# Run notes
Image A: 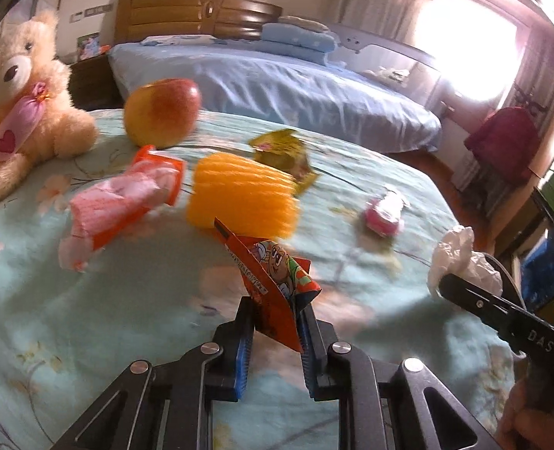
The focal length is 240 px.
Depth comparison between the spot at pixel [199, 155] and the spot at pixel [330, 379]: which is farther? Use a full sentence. From the camera's viewpoint, the farther of the spot at pixel [199, 155] and the spot at pixel [330, 379] is the spot at pixel [199, 155].
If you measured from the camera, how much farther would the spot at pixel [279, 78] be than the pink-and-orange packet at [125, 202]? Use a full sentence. Relative to the pink-and-orange packet at [125, 202], the spot at pixel [279, 78] is further back by 12.3 inches.
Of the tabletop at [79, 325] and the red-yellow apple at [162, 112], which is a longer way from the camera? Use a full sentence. Between the tabletop at [79, 325] and the red-yellow apple at [162, 112], the more distant from the lens is the red-yellow apple.
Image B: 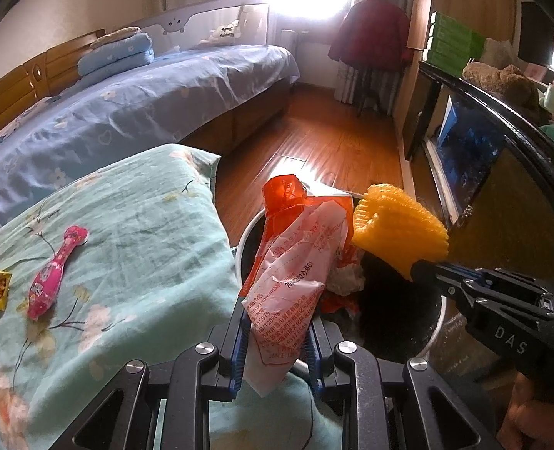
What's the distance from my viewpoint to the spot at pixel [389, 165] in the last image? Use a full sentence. Measured from the camera, the spot at pixel [389, 165] in the last image is 48.0 inches away.
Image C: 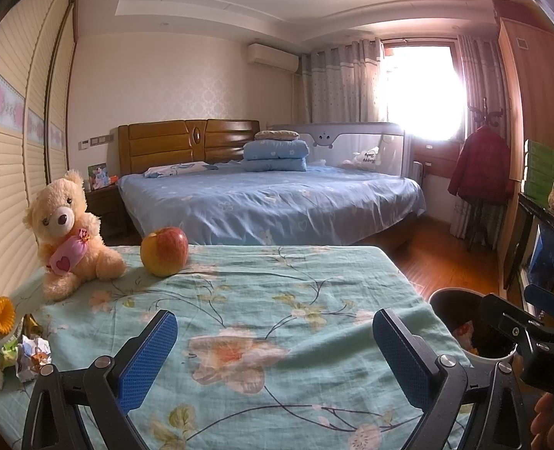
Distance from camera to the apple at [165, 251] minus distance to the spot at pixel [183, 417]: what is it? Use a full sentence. Compared with the spot at pixel [183, 417], the apple at [165, 251] is farther from the lens by 8.4 inches.
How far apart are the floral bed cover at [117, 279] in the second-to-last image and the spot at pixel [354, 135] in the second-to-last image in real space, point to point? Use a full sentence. As the crow flies, the floral bed cover at [117, 279] in the second-to-last image to the spot at pixel [354, 135] in the second-to-last image is 61.9 inches.
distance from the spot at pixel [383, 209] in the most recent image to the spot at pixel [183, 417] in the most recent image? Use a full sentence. The real-world distance between the spot at pixel [383, 209] in the most recent image and the spot at pixel [183, 417] in the most recent image is approximately 46.6 inches.
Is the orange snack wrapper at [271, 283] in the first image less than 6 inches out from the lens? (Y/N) Y
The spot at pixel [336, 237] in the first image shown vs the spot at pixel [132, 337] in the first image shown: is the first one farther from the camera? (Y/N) Y
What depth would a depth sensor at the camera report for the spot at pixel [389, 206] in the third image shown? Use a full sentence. The spot at pixel [389, 206] in the third image shown is at a depth of 46.1 inches.
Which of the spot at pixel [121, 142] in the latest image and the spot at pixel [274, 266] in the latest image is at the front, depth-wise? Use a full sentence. Of the spot at pixel [121, 142] in the latest image and the spot at pixel [274, 266] in the latest image, the shallower in depth is the spot at pixel [274, 266] in the latest image.
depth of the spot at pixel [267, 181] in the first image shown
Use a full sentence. From the lens, the spot at pixel [267, 181] in the first image shown is about 6.0 inches away.
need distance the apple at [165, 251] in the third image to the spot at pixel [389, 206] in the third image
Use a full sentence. The apple at [165, 251] in the third image and the spot at pixel [389, 206] in the third image sit about 44.8 inches from each other.
